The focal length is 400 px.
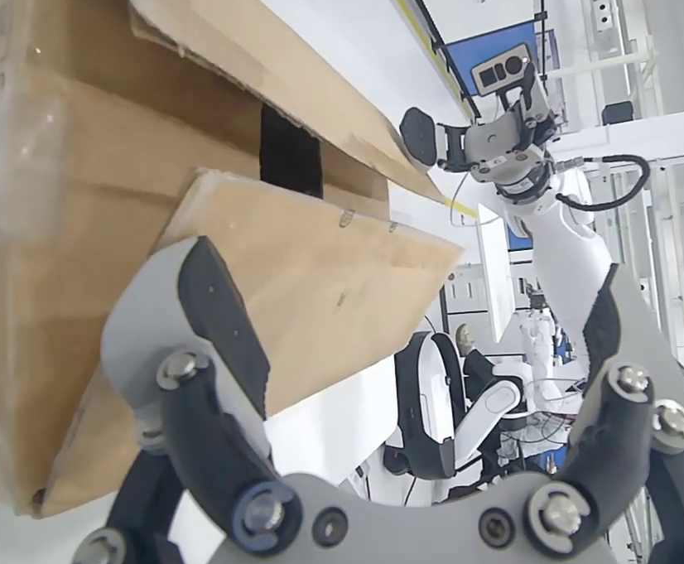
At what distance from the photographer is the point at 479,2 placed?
312.9 cm

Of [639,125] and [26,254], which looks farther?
[639,125]

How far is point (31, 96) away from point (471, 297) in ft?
10.390

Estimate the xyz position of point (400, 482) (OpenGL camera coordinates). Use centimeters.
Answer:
(31.8, -110.0, -221.1)

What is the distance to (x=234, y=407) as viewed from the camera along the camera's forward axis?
8.7 cm

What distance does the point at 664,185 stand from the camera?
5628 millimetres

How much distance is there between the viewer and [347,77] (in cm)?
218.2

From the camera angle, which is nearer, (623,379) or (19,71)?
(623,379)

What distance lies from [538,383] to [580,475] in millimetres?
1897

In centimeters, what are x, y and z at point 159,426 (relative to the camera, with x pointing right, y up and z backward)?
(-3.6, -2.9, -8.8)

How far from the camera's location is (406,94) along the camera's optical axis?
121.94 inches

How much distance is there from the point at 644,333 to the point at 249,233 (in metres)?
0.124

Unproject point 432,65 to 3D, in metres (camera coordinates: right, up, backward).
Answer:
(0.929, 2.291, -3.899)

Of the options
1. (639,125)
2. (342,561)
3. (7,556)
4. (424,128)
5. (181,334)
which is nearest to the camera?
(342,561)

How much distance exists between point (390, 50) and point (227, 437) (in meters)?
3.260

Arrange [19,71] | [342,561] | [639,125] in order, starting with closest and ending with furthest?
1. [342,561]
2. [19,71]
3. [639,125]

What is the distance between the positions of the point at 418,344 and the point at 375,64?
73.54 inches

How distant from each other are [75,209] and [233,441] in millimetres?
113

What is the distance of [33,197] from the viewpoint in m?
0.136

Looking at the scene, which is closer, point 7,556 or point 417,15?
point 7,556

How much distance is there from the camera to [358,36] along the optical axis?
2.329 metres

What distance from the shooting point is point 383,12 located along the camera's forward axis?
2.710 m

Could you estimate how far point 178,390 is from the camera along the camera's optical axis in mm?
81
